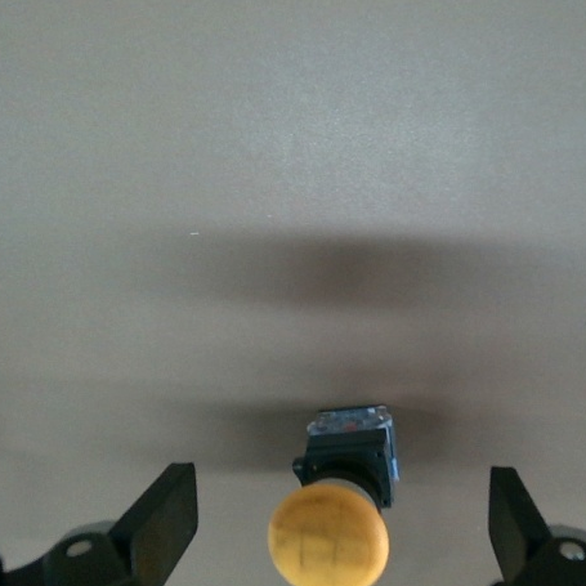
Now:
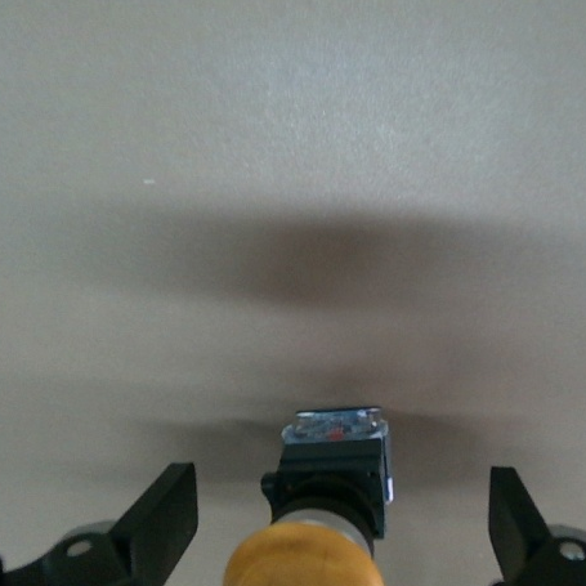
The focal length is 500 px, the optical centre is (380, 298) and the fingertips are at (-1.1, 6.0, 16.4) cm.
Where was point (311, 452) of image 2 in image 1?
[330, 441]
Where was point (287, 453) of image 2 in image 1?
[312, 443]
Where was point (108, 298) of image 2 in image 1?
[152, 311]
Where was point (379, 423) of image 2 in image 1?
[385, 416]
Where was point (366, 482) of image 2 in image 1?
[374, 461]
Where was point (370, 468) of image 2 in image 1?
[377, 450]
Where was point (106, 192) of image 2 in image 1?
[148, 224]
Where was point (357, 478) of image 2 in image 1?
[367, 458]
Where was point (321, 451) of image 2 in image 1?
[338, 439]
